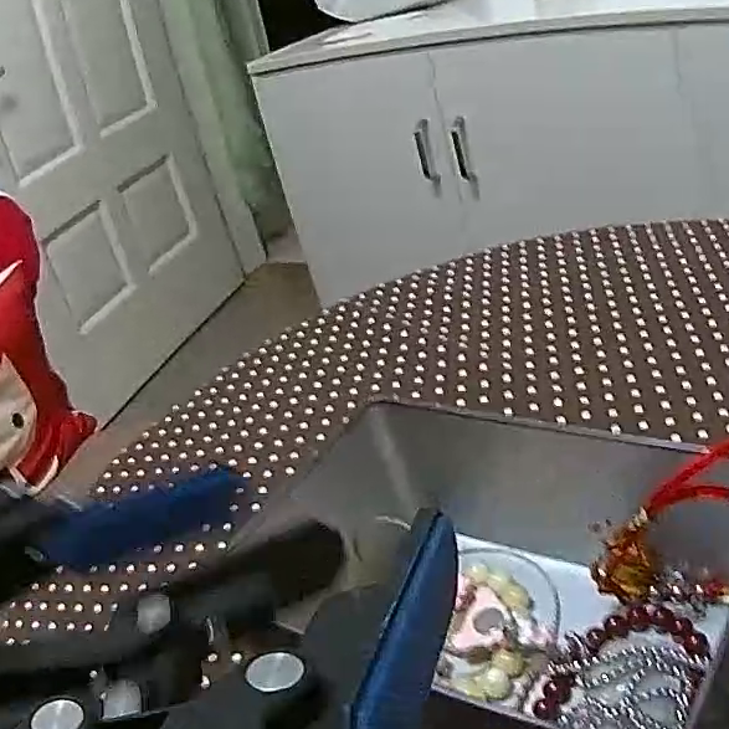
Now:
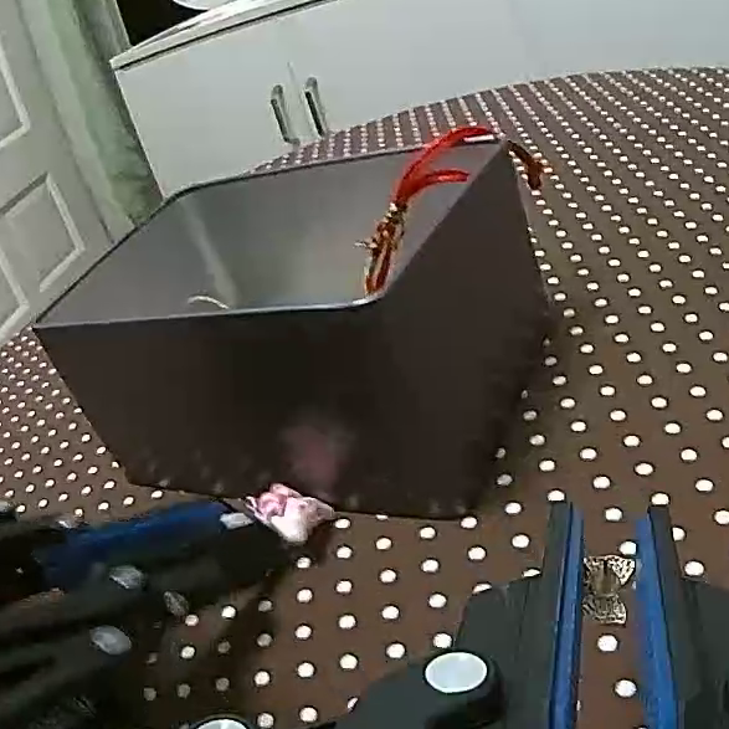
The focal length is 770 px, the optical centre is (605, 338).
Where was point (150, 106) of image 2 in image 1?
[285, 118]
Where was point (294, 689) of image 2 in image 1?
out of view
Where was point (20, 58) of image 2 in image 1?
[151, 37]
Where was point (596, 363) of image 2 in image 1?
out of view
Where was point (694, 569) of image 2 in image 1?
out of view
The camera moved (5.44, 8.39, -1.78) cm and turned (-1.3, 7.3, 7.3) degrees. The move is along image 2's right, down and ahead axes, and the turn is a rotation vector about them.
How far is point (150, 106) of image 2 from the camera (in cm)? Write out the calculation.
In image 1: (285, 118)
Lens distortion: too large to triangulate
Depth by eye: about 112.8 cm
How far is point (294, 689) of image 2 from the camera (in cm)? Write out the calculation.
In image 1: out of view, so can't triangulate
Depth by eye: about 15.5 cm
